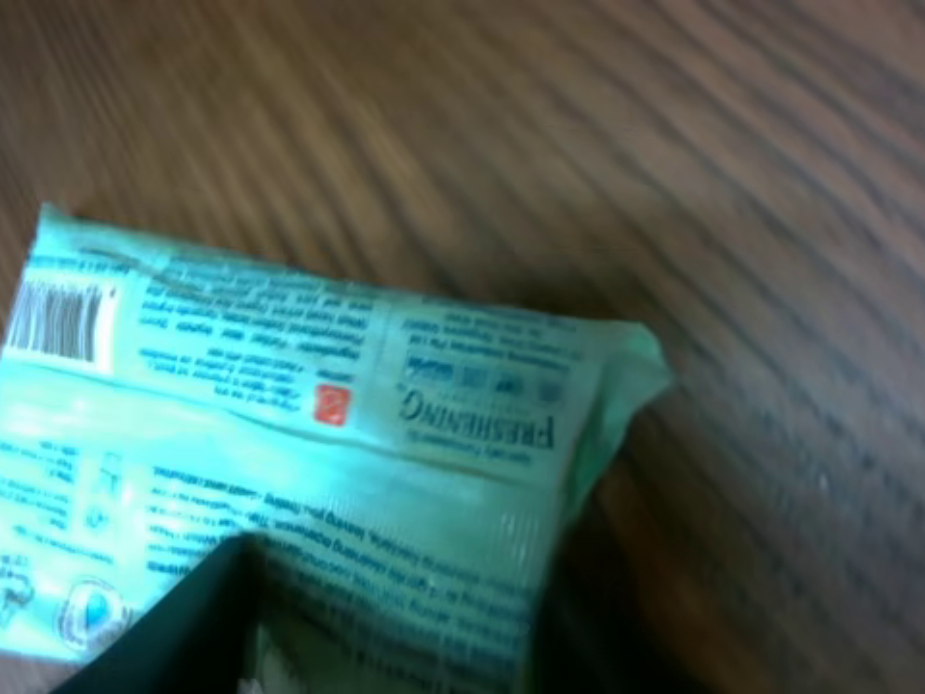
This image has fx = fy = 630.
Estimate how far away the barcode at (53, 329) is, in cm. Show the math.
Actual size ~ 1.2 cm
Endpoints: (51, 355), (59, 284)
Size in pixels = sqrt((59 - 51)**2 + (355 - 284)**2) = 71 px
Distance = focal length * actual size / size in pixels = 630 * 1.2 / 71 = 10.6 cm
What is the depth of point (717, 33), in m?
0.101
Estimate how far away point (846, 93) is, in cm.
9.5
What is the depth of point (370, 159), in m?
0.118
